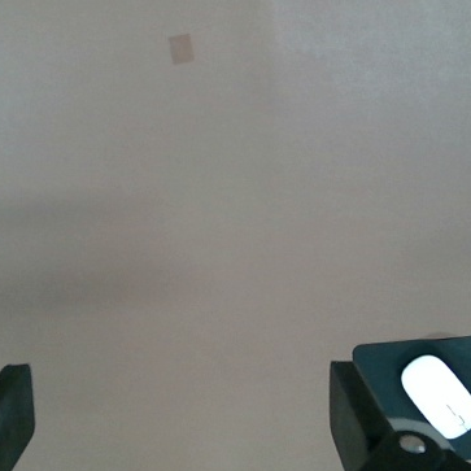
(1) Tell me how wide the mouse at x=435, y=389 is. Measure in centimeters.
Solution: roughly 5.9 centimeters
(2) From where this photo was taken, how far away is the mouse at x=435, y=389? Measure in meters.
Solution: The camera is 0.579 meters from the mouse at x=435, y=389.
